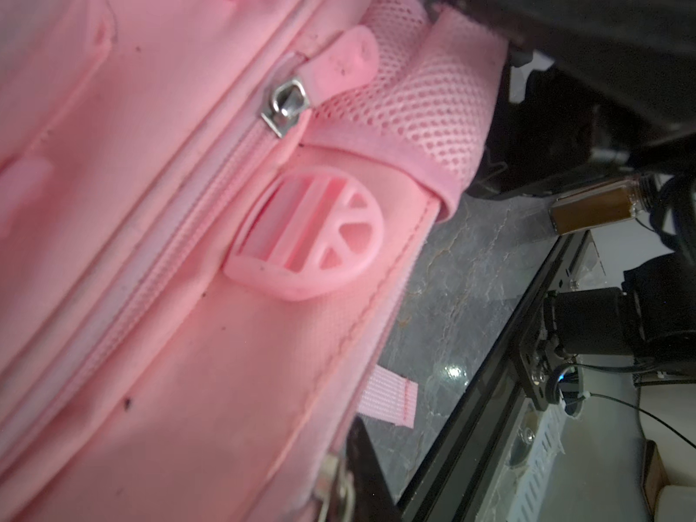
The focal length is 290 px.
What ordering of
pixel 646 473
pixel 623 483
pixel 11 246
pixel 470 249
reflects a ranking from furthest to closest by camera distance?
1. pixel 646 473
2. pixel 623 483
3. pixel 470 249
4. pixel 11 246

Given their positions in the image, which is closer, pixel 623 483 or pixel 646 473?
pixel 623 483

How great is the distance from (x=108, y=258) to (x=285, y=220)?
4.0 cm

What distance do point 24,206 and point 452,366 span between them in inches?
9.43

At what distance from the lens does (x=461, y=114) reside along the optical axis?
8.2 centimetres

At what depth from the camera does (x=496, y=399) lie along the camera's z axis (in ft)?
0.825

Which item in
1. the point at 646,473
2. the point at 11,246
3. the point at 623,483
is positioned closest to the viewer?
the point at 11,246

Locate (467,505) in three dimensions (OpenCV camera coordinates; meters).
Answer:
(0.083, 0.159, 0.203)

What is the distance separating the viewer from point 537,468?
0.880ft

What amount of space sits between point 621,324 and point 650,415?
35.9 centimetres

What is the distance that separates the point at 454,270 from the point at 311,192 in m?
0.204

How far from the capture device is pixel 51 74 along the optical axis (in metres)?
0.068

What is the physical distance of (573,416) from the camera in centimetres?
32.4

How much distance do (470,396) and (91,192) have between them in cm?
25.3

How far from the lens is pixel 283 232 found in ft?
0.242

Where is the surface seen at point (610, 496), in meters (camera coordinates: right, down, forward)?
(0.320, 0.269, 0.362)

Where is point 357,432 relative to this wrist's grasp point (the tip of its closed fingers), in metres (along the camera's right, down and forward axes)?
(0.006, -0.007, -0.015)

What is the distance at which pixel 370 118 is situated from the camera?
82 mm

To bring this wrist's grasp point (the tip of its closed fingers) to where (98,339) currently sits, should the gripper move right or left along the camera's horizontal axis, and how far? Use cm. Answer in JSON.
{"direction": "left", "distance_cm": 5.4}

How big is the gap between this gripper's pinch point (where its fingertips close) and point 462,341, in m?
0.174

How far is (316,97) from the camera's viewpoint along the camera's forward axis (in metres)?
0.080

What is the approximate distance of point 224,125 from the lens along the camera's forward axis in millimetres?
75

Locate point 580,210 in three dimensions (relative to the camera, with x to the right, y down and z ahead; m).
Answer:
(0.310, -0.063, 0.401)

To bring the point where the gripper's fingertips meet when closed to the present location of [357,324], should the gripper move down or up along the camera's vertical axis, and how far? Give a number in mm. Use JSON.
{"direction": "up", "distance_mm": 36}

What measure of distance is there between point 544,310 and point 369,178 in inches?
12.75

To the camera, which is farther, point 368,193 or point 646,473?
point 646,473

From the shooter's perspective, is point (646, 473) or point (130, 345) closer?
point (130, 345)
